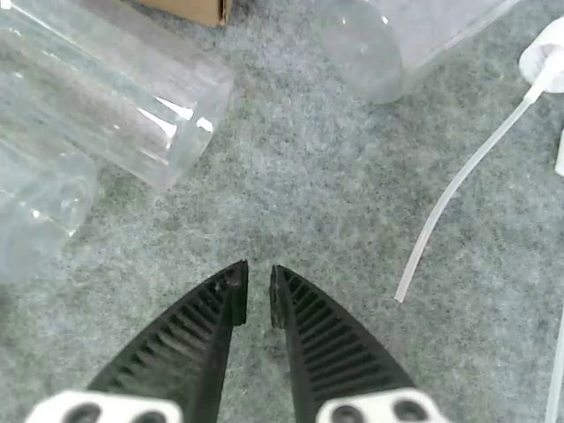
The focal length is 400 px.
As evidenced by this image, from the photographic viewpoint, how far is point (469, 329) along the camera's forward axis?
0.15 m

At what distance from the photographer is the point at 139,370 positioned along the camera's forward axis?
8.2 cm

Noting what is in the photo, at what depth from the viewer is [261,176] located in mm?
146

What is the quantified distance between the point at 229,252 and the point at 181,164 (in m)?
0.04

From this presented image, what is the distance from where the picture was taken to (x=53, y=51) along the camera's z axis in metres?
0.14

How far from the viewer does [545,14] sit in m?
0.17

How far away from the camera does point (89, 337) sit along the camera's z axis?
0.13 m

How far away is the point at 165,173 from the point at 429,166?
9.9 cm

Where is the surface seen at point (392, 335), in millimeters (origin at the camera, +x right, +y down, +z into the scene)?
(38, 45, 145)

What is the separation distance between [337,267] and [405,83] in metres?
0.08

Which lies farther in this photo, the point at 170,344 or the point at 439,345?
the point at 439,345

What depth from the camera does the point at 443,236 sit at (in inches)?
5.98

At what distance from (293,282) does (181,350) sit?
0.140 ft

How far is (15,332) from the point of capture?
13.0cm

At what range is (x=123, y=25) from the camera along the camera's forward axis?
14.5 centimetres

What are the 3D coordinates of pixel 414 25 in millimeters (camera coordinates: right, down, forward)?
(50, -75, 160)

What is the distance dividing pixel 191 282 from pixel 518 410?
0.13 metres

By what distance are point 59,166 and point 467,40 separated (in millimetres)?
163

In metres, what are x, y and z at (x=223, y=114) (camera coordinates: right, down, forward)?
(-0.024, -0.036, 0.147)

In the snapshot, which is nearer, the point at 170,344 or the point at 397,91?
the point at 170,344
